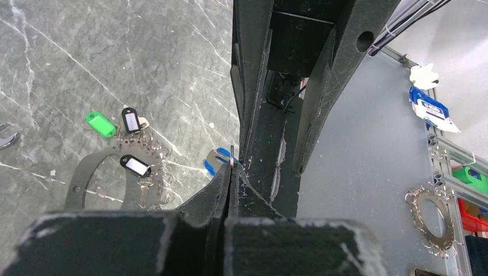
1. If the arm must approach the key at <146, 182> from the side without crossing over the spanner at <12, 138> in the image, should it come from the right or left?
Right
2. Panning which way, left or right, would bring the spanner through the centre of the view before it exits?
Left
3. Sweeping your eyes across from the right edge, would the green tag at <97, 121> be seen before or after the midpoint?
After
4. Which gripper side, left or right, should face the key at <146, 182> for a sideways push, as the camera sees it?
Left
5. Sorting the image centre and the green tag at <97, 121> by x ascending, which comes first, the object or the centre?
The object
